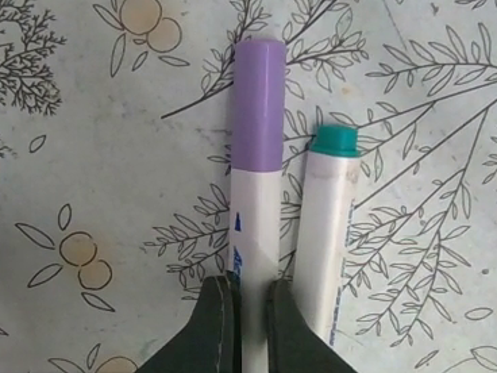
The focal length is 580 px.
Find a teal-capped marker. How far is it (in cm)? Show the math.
Pixel: (334, 154)
Edge pixels: (299, 229), (345, 236)
Size in the image = √((345 − 299)² + (236 − 229)²) = 47 px
True size ≈ 1.2 cm
Distance from the camera = focal length × true size / size in the image = 580 × 1.2 / 47 = 14.8 cm
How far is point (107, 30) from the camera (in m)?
0.140
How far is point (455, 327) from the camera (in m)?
0.160
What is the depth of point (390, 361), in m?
0.161
